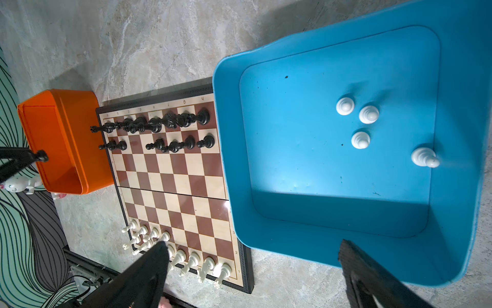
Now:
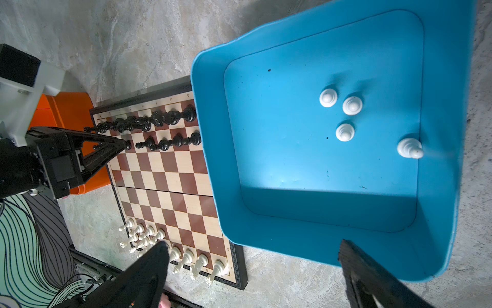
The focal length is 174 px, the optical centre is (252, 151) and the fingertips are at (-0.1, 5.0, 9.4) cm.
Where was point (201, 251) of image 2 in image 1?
[208, 254]
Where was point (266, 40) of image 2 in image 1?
[288, 49]
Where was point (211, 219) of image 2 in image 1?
[220, 221]
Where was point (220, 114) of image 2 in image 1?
[236, 118]
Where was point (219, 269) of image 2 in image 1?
[226, 272]
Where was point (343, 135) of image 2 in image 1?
[360, 143]
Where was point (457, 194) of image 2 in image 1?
[477, 202]
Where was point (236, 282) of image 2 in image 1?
[243, 286]
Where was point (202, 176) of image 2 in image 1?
[213, 179]
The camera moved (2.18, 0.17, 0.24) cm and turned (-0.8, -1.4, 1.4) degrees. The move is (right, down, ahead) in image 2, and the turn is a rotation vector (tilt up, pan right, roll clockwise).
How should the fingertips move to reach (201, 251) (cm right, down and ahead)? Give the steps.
Match in image 1: (208, 254)
Lens distortion: small
Corrected for the turn = (208, 254) rotated by (0.8, 1.4, -1.4) degrees = (215, 251)
Shift in x = 215 - 201 = 14 px
Pixels from centre = 215 - 252 = -37 px
Depth = (focal length * move right - pixels from centre * move ahead) / shift = (174 * 2.18 - (-37) * 0.24) / 14 = (379.32 - (-8.88)) / 14 = 388.2 / 14 = 27.7 cm
Right of the camera: about -8.2 cm
Down from the camera: about 15.0 cm
Offset = (right, down, depth) - fingertips = (-8.2, 15.0, 27.7) - (-0.1, 5.0, 9.4) = (-8.1, 10.0, 18.3) cm
Is that point where the fingertips would close? no
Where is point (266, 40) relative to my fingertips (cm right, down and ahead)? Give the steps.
Match in image 1: (288, 49)
Lens distortion: small
Corrected for the turn = (288, 49) rotated by (0.8, 1.4, -1.4) degrees = (290, 44)
Shift in x = 290 - 266 = 24 px
Pixels from centre = 290 - 252 = 38 px
Depth = (focal length * move right - pixels from centre * move ahead) / shift = (174 * 2.18 - 38 * 0.24) / 24 = (379.32 - 9.12) / 24 = 370.2 / 24 = 15.4 cm
Right of the camera: about 1.2 cm
Down from the camera: about -9.2 cm
Offset = (right, down, depth) - fingertips = (1.2, -9.2, 15.4) - (-0.1, 5.0, 9.4) = (1.3, -14.2, 6.0) cm
Is that point where the fingertips would close? no
